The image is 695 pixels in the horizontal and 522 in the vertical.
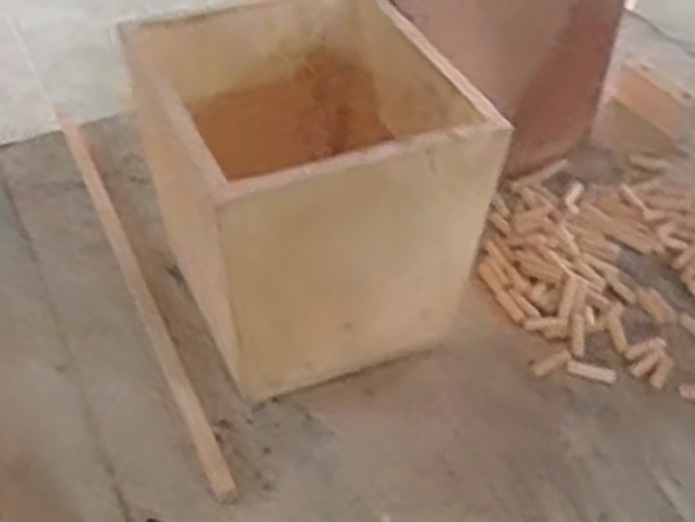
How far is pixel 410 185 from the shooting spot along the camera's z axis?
681 mm

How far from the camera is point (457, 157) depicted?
68.6cm

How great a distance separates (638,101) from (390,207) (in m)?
0.567

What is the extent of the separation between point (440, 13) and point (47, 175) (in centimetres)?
46.6

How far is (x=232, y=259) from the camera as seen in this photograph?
656 millimetres

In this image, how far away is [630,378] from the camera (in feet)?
2.702

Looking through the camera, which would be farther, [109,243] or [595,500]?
[109,243]

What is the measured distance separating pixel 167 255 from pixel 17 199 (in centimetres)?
18.8

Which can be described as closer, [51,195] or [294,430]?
[294,430]

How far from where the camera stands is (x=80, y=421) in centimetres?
77.9

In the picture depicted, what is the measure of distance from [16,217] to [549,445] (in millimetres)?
584

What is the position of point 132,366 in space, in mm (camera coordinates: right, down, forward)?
(-190, 93, 831)

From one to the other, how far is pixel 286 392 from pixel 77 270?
26.3cm

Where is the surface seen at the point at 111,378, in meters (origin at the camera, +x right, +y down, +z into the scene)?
(-0.206, 0.103, 0.820)

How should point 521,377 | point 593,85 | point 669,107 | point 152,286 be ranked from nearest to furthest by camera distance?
point 521,377 → point 152,286 → point 593,85 → point 669,107

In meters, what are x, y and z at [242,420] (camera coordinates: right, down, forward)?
(-0.087, 0.132, 0.781)

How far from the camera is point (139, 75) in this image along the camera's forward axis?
784mm

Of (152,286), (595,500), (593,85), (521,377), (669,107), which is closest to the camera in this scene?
(595,500)

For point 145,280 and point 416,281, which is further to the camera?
point 145,280

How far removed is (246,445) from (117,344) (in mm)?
174

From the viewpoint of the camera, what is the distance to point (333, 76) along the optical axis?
884 millimetres

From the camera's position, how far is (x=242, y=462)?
74.8cm

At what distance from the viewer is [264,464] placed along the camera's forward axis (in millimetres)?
750
